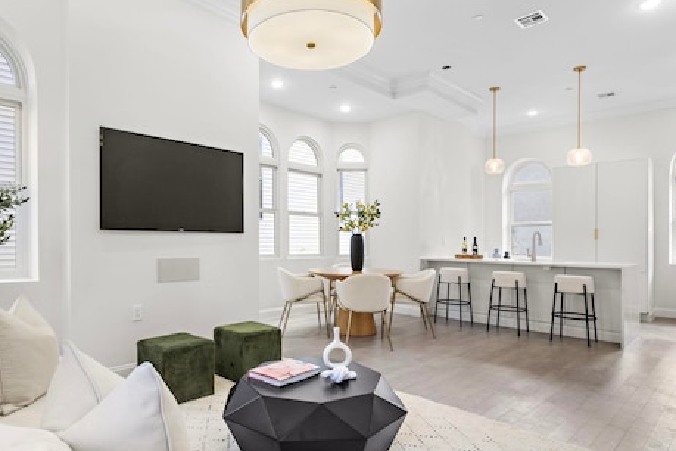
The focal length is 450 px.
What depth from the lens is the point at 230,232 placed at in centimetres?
432

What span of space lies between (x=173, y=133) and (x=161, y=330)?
5.65ft

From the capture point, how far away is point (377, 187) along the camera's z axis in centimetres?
780

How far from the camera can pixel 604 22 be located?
16.0 ft

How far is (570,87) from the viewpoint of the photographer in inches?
267

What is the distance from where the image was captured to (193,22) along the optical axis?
13.5ft

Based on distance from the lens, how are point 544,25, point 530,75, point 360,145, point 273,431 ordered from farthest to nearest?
point 360,145 > point 530,75 > point 544,25 > point 273,431

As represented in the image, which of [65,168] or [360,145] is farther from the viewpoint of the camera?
[360,145]

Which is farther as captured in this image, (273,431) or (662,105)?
(662,105)

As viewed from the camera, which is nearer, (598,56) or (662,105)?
(598,56)

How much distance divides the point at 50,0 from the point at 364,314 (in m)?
4.45

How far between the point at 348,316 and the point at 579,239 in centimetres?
428

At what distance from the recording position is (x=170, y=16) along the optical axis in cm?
393

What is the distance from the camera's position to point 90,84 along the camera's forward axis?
134 inches

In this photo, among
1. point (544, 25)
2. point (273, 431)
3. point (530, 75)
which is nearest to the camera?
point (273, 431)

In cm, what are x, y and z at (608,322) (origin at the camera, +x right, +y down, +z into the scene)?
(303, 110, 543)

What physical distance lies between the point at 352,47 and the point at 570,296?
449 centimetres

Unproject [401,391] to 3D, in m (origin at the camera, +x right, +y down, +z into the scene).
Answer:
(0.47, 1.27, 3.47)

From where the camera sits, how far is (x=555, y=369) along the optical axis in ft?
13.8

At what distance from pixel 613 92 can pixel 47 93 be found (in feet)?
23.4

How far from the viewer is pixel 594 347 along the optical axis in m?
5.11

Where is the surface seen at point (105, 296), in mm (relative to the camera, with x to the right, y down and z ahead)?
(-1838, 562, 3390)

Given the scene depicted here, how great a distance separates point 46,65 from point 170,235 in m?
1.61
